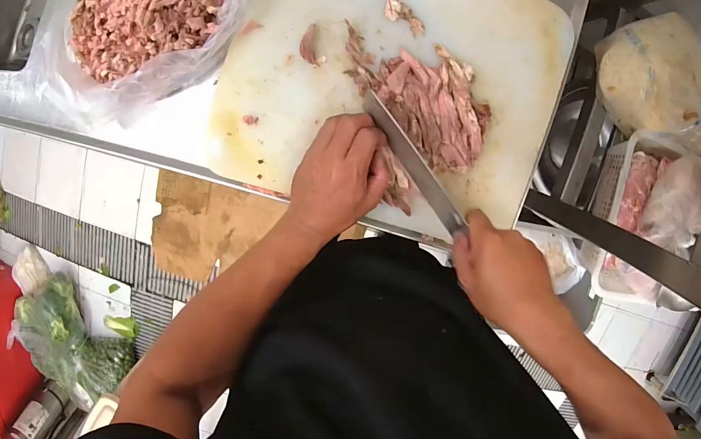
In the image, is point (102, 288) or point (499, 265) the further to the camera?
point (102, 288)

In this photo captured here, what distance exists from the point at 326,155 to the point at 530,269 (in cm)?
22.4

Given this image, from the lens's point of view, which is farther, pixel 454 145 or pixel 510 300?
pixel 454 145

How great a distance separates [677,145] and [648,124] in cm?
7.0

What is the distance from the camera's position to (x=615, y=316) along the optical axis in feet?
5.03

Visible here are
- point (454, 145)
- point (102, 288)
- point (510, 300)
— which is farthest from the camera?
point (102, 288)

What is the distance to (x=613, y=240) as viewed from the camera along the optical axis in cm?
45.3

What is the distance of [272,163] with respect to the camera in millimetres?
442

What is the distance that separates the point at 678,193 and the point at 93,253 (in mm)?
1977

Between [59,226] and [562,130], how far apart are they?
1.99 meters

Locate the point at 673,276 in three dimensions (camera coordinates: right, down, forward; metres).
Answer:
(0.381, 0.059, 0.336)

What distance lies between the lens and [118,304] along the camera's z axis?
4.851 feet

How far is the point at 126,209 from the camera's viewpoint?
54.60 inches

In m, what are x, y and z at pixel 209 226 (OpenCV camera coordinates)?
(-0.534, 0.020, 1.390)

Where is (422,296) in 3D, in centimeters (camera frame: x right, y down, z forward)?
(7.7, 8.3, 40.4)

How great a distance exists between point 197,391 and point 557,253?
1.35 metres

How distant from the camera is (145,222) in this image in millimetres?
1383

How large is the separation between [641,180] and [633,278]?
0.18 m

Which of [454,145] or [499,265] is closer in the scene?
[499,265]

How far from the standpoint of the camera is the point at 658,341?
1.57 m

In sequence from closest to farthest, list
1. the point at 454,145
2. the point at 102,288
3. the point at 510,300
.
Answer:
the point at 510,300 → the point at 454,145 → the point at 102,288

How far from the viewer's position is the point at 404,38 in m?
0.41

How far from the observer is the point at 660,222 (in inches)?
18.91
